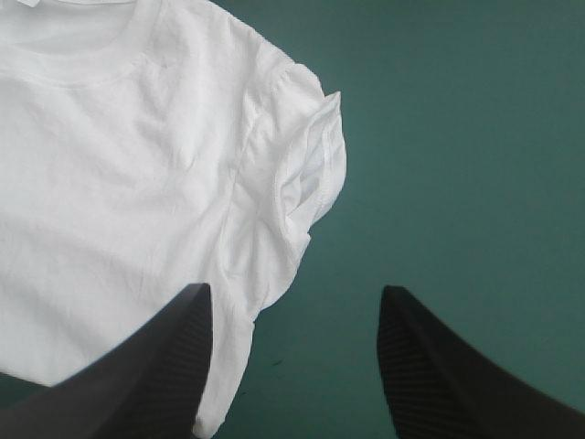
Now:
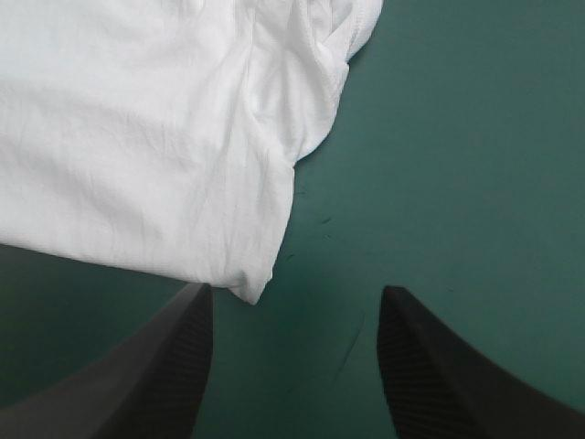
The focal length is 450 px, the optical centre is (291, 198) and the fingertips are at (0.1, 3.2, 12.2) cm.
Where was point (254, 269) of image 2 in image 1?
[208, 416]
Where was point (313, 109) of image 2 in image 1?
[276, 269]
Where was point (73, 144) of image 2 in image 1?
[57, 280]
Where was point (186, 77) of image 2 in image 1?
[169, 226]
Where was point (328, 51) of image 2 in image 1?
[294, 225]
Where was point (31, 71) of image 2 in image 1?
[26, 208]
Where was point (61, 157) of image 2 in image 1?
[45, 290]
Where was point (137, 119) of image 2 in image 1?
[119, 262]
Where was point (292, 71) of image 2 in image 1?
[262, 236]
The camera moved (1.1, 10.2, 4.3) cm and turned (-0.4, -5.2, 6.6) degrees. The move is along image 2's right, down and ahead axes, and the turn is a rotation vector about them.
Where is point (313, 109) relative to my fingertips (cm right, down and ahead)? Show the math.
Match in image 1: (276, 269)
Lens distortion: small
Without the rotation = (276, 269) rotated by (0.4, 5.2, -6.6) degrees = (325, 265)
Shift in y = 265 - 109 = 156 px
Pixels from centre = 265 - 198 = 67 px
Depth = (focal length * move down - pixels from centre * move ahead) / shift = (450 * 10.2 - 67 * 4.3) / 156 = (4590 - 288.1) / 156 = 4301.9 / 156 = 27.6 cm
Right of the camera = (x - centre x) * depth / focal length = (313 - 291) * 27.6 / 450 = 1.3 cm
Down from the camera = (y - centre y) * depth / focal length = (109 - 198) * 27.6 / 450 = -5.5 cm
Offset = (right, down, depth) - fingertips = (1.3, -5.5, 27.6) - (0.1, 3.2, 12.2) = (1.2, -8.7, 15.4) cm
Is that point where the fingertips would close? no
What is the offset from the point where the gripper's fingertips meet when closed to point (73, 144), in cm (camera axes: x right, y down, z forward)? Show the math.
Match in image 1: (57, 280)
Lens distortion: small
Without the rotation = (57, 280) rotated by (0.4, 5.2, -6.6) degrees = (117, 296)
Shift in y = 296 - 144 = 152 px
Pixels from centre = 296 - 198 = 98 px
Depth = (focal length * move down - pixels from centre * move ahead) / shift = (450 * 10.2 - 98 * 4.3) / 152 = (4590 - 421.4) / 152 = 4168.6 / 152 = 27.4 cm
Right of the camera ~ -13.1 cm
Down from the camera ~ -3.2 cm
Offset = (right, down, depth) - fingertips = (-13.1, -3.2, 27.4) - (0.1, 3.2, 12.2) = (-13.2, -6.4, 15.2) cm
Is that point where the fingertips would close? no
